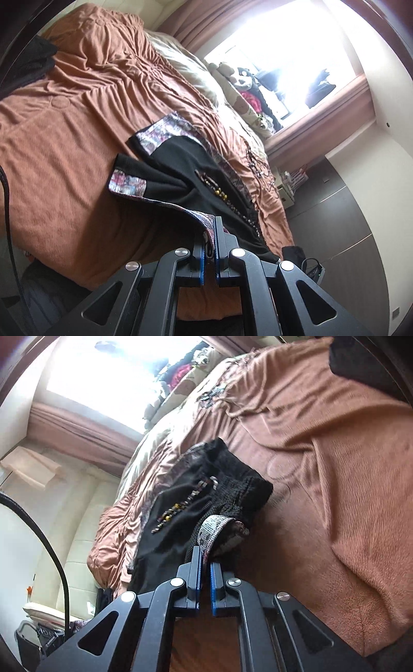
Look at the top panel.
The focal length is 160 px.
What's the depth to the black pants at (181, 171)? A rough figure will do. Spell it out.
thirty-nine centimetres
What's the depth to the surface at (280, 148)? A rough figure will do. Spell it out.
one hundred seventy-four centimetres
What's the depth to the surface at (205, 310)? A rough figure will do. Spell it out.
twenty-three centimetres
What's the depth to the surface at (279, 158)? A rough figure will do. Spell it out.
one hundred eighty-two centimetres
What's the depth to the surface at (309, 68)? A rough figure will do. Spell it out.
one hundred forty-eight centimetres
